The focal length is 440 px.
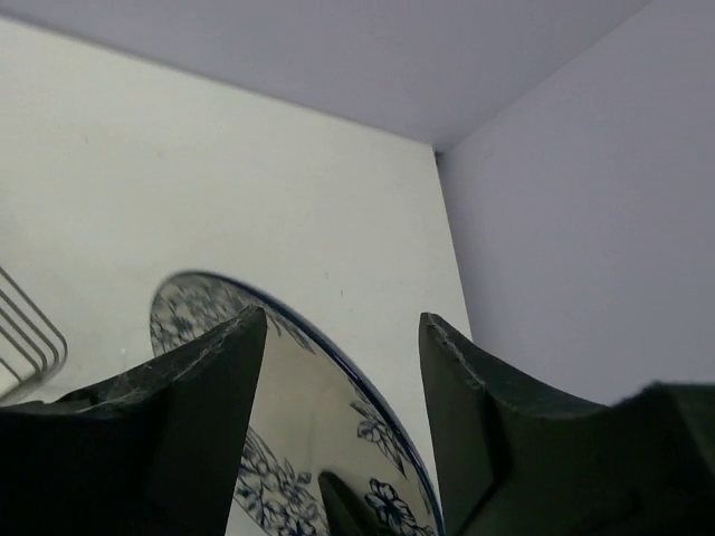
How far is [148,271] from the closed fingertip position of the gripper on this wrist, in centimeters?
43.8

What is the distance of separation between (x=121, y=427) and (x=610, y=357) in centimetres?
71.1

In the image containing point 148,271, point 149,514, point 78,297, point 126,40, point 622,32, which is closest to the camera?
point 149,514

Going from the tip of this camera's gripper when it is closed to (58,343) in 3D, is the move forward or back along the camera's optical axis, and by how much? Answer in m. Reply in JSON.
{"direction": "forward", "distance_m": 0.294}

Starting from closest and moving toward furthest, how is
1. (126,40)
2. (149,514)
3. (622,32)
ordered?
(149,514), (126,40), (622,32)

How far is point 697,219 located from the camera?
0.561m

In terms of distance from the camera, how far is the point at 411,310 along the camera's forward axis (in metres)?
0.731

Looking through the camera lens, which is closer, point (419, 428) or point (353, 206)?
point (419, 428)

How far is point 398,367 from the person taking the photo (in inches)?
26.65

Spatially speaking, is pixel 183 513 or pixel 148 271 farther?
pixel 148 271

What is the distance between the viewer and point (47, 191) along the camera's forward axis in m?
0.481

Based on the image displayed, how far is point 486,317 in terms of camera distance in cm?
82.3

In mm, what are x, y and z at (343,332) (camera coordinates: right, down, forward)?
(-21, 88, 641)

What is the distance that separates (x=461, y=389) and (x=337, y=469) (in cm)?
19.3

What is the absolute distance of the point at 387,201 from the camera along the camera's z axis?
30.87 inches

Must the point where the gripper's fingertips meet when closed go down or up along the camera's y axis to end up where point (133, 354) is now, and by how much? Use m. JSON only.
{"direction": "down", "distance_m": 0.074}

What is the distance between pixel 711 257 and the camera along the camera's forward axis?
547 mm

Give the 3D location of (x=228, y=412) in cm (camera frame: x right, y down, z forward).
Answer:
(-3.3, 3.6, 11.1)

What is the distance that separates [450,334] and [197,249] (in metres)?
0.498

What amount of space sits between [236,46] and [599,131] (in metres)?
0.554

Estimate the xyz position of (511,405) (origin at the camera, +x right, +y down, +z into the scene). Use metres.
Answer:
(0.023, 0.020, 0.067)

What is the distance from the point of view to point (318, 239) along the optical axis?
2.182 feet

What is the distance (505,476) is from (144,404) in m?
0.057

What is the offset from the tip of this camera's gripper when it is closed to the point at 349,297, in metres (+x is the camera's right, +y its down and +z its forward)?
(-0.007, 0.022, 0.519)

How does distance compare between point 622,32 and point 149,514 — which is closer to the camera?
point 149,514

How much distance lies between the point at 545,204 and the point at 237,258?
0.510 meters

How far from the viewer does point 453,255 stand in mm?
840
